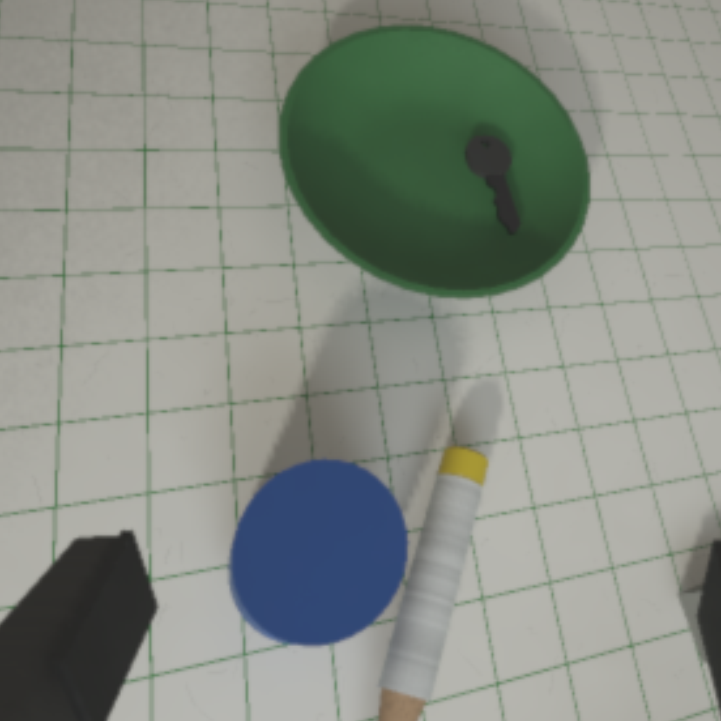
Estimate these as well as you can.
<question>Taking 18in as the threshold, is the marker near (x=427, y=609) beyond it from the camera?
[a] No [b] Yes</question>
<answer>a</answer>
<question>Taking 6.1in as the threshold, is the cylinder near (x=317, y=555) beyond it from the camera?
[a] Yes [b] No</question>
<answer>a</answer>
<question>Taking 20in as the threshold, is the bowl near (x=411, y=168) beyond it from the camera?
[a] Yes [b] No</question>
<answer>b</answer>
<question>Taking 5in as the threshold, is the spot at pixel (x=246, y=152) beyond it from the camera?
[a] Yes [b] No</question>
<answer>a</answer>
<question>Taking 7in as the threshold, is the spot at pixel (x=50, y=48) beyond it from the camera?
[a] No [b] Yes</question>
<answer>b</answer>
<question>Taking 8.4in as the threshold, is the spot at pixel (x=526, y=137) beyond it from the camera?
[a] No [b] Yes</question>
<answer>b</answer>
